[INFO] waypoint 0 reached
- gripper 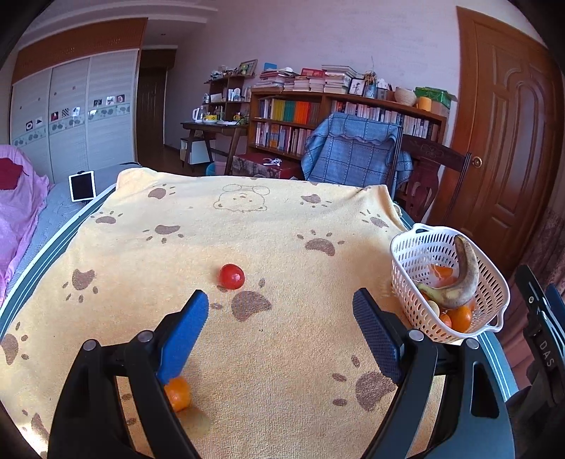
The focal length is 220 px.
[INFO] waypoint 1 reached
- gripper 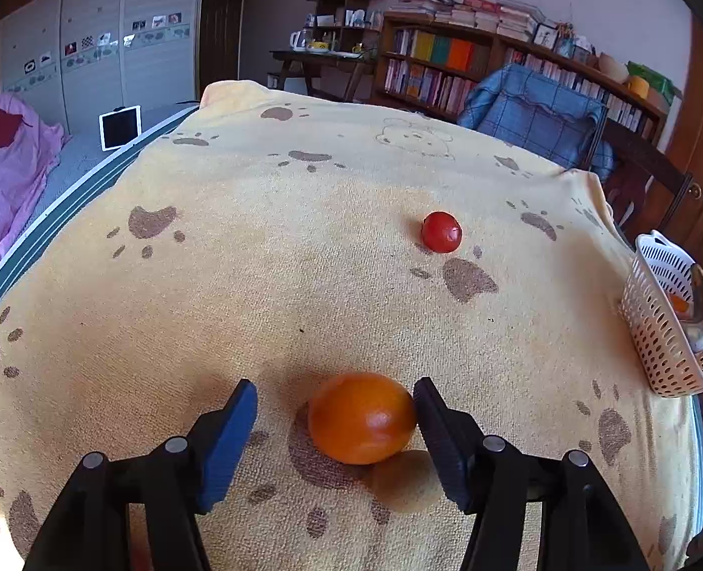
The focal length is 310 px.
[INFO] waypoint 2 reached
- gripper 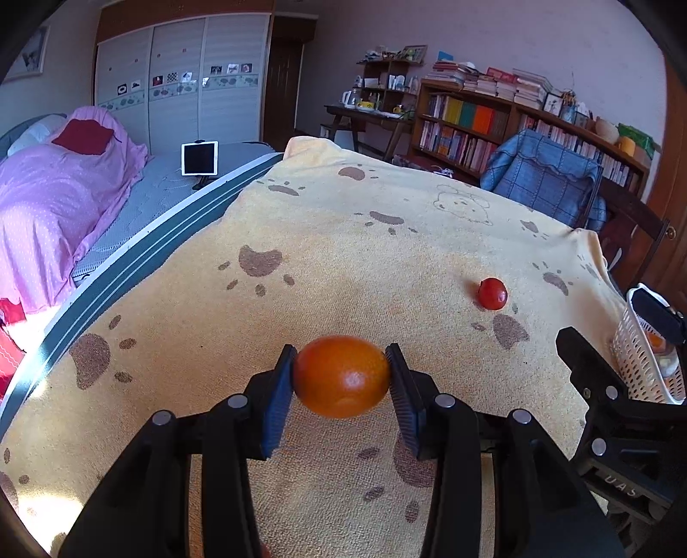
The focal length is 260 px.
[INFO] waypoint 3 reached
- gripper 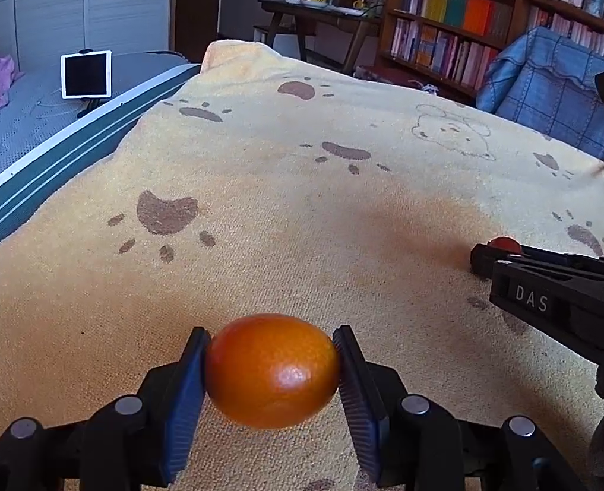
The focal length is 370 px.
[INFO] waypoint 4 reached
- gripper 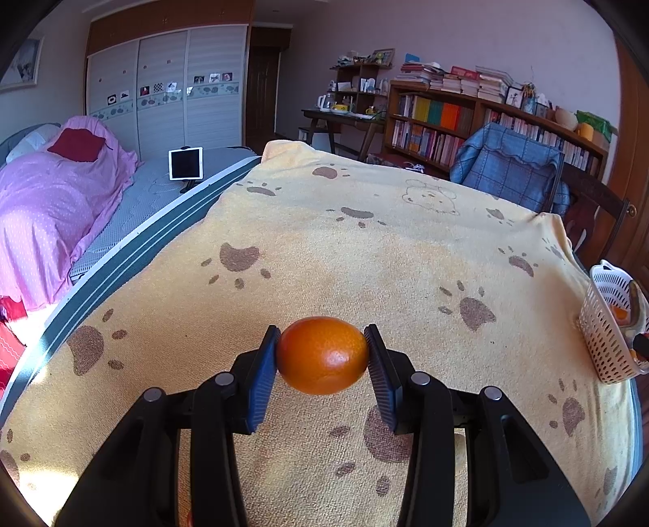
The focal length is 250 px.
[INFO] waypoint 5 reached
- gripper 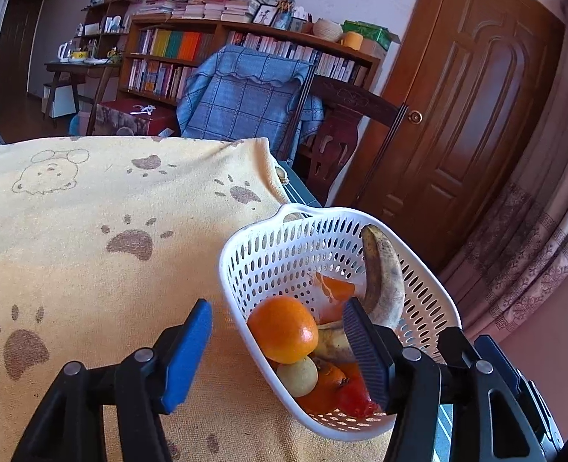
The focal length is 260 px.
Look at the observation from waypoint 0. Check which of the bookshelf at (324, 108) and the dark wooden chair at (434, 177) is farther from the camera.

bookshelf

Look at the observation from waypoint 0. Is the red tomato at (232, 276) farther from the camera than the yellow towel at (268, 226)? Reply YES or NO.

NO

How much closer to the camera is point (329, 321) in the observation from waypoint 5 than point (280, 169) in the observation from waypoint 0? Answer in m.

1.207

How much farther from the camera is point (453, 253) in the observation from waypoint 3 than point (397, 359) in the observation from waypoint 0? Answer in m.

0.171

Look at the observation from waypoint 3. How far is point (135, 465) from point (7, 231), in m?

0.226

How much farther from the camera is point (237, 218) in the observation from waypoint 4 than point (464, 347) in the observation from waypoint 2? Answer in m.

0.091

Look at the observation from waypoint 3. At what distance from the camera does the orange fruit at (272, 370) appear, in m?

0.094

